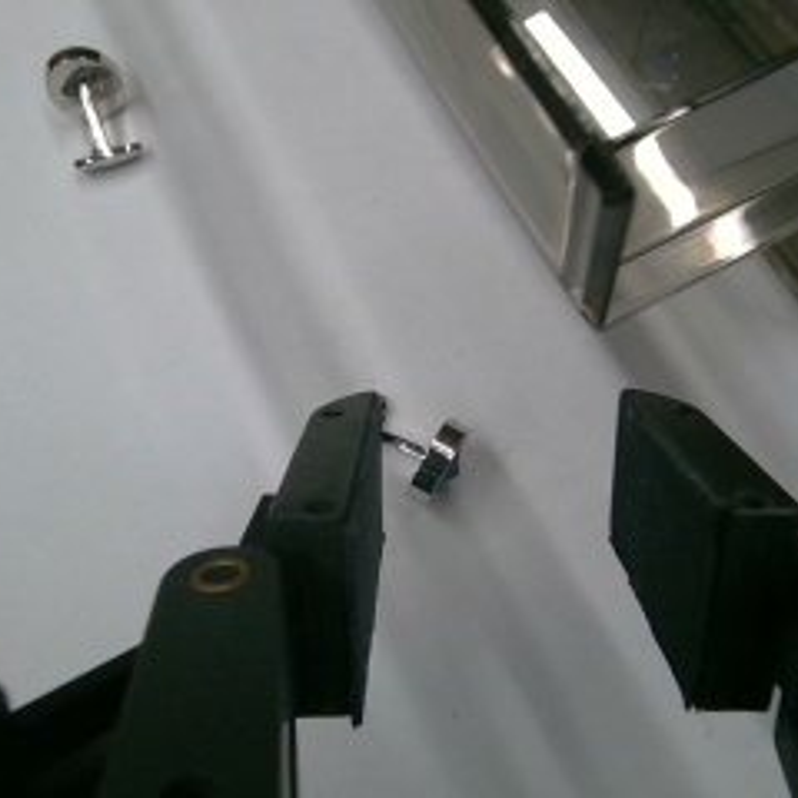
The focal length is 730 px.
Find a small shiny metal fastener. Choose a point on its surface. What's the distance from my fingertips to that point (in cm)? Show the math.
Where the fingertips would meet: pixel (494, 441), depth ≈ 11.2 cm
Small shiny metal fastener: pixel (84, 74), depth ≈ 18.2 cm
Forward = object depth − fingertip depth = 18.2 − 11.2 = 7.0 cm
Right of the fingertips ≈ -9.8 cm
Down from the fingertips ≈ -8.9 cm
Straight-line distance = √(forward² + right² + down²) = √(7.0² + (-9.8)² + (-8.9)²) = 15.0 cm
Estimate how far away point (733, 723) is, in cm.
14.0
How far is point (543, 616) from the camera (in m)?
0.147
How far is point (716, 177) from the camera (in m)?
0.078
